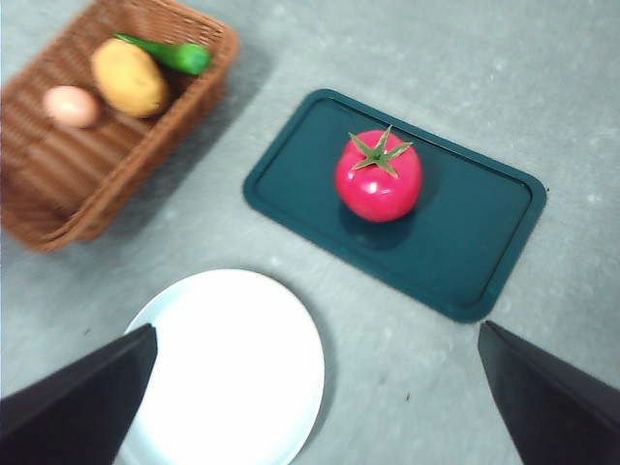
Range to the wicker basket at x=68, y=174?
approximately 18.7 in

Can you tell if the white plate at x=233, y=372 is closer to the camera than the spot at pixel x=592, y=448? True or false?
false

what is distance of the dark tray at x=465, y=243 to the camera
approximately 16.0 in

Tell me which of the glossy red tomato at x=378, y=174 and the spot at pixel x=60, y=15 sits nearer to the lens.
the glossy red tomato at x=378, y=174

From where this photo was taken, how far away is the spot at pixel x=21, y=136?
approximately 19.0 in

